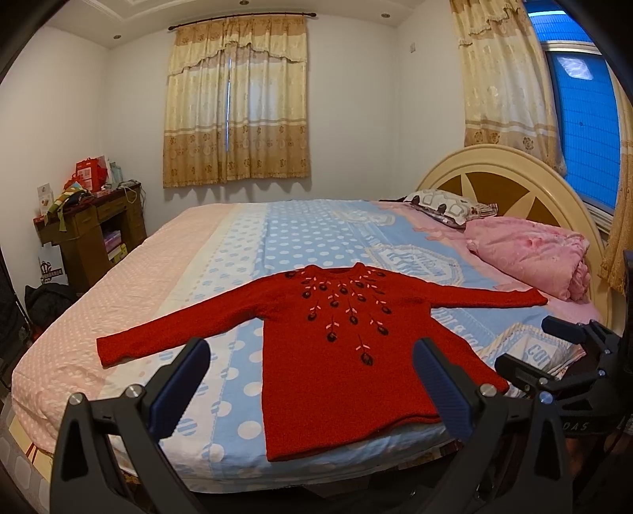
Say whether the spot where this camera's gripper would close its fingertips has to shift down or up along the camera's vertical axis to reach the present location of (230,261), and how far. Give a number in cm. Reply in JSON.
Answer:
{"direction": "up", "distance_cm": 6.6}

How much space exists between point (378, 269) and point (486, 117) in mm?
1387

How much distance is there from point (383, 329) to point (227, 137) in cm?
229.3

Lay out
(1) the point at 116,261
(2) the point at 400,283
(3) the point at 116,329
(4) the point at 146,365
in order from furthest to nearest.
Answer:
1. (1) the point at 116,261
2. (2) the point at 400,283
3. (3) the point at 116,329
4. (4) the point at 146,365

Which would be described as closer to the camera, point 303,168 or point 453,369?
point 453,369

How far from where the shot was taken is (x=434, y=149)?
1.657 meters

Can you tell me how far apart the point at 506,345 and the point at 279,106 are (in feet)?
8.025

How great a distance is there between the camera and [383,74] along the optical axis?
187.5 cm

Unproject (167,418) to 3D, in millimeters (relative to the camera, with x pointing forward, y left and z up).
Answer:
(64, 51, -53)

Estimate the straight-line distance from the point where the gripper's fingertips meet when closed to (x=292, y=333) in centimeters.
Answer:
32.4

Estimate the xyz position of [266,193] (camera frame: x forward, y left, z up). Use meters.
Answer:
(2.358, 0.436, 0.792)

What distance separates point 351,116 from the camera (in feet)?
6.837

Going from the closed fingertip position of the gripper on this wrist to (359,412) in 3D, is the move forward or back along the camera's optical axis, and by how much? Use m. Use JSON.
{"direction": "forward", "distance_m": 0.139}

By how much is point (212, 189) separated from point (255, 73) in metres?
1.290

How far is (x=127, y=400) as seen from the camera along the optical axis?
0.184ft

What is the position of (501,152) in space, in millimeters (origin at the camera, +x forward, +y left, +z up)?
(963, -1130, 699)

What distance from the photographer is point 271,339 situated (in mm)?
424

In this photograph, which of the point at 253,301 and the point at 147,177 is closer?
the point at 253,301

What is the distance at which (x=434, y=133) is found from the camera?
1.613 m

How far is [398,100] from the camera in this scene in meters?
2.003

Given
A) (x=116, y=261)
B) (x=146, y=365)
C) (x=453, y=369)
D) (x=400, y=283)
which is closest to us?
(x=453, y=369)

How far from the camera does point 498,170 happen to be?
40.31 inches

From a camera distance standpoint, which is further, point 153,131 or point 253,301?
point 153,131

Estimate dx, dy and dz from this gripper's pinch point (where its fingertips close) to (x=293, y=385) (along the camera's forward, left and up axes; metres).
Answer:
(0.193, 0.023, -0.132)

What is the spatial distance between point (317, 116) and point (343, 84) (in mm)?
475

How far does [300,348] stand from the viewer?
0.405 meters

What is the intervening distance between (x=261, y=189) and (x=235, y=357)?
2.206 meters
